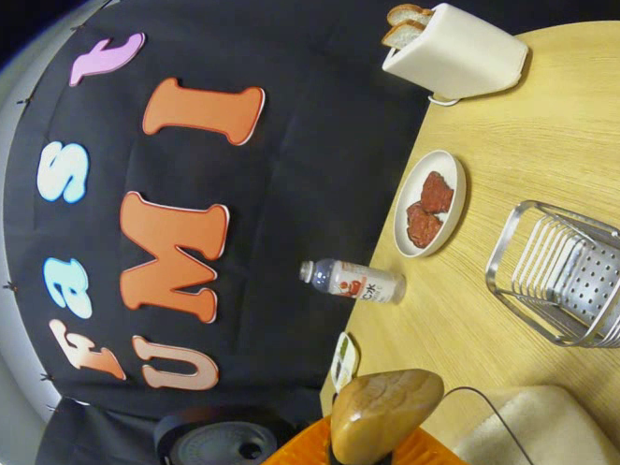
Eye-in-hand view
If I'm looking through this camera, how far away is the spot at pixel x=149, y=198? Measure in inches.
The depth of the spot at pixel x=149, y=198 is 25.3 in.

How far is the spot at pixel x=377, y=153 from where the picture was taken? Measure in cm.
The spot at pixel x=377, y=153 appears at a camera distance of 63.2 cm.

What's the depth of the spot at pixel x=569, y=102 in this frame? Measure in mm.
The spot at pixel x=569, y=102 is at a depth of 194 mm.

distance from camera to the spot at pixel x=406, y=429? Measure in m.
The spot at pixel x=406, y=429 has a depth from the camera of 0.072 m.

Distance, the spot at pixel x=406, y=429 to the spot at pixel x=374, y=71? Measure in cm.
In the real scene, the spot at pixel x=406, y=429 and the spot at pixel x=374, y=71 are separated by 69.5 cm, point to point.

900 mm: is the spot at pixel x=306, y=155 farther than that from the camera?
no

